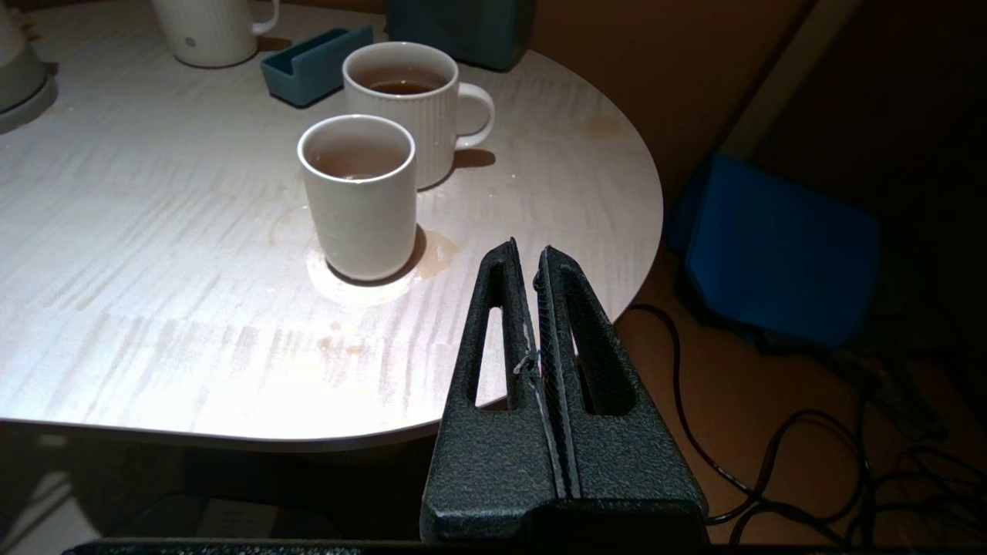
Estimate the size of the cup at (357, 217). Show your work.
True size ≈ 11.5 cm
Endpoints: (356, 115), (358, 279)
Size in pixels = √((358 − 356)² + (279 − 115)²) = 164 px
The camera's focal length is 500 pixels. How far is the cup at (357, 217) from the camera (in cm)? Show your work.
Depth = focal length × true size ÷ size in pixels = 500 × 11.5 ÷ 164 = 35.1 cm
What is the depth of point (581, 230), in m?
0.437
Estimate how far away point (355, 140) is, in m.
0.341
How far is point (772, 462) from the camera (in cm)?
63.4
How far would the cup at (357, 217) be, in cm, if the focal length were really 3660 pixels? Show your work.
Depth = focal length × true size ÷ size in pixels = 3660 × 11.5 ÷ 164 = 256.6 cm
